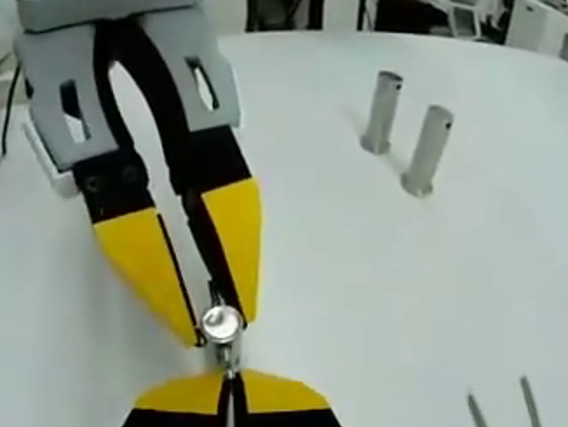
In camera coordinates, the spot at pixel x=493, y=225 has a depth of 24.8 centimeters.
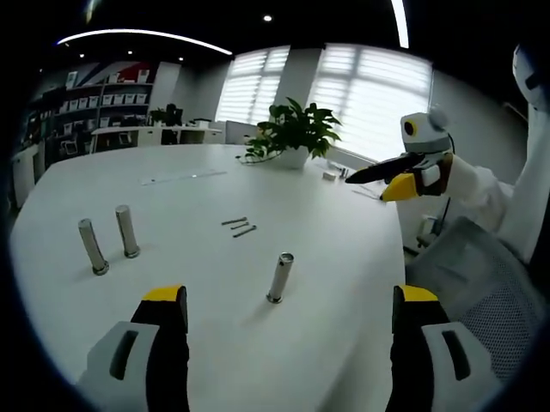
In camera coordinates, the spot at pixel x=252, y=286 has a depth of 19.6 centimeters.
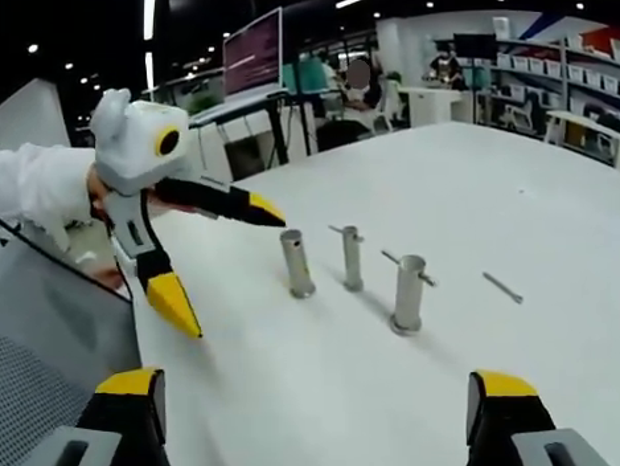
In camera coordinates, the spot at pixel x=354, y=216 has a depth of 38.9 centimeters.
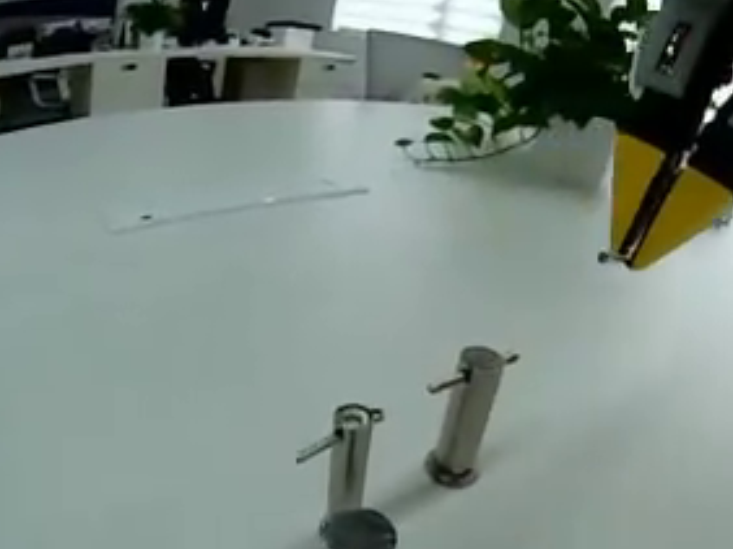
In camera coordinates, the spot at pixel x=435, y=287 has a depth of 42.6 centimeters.
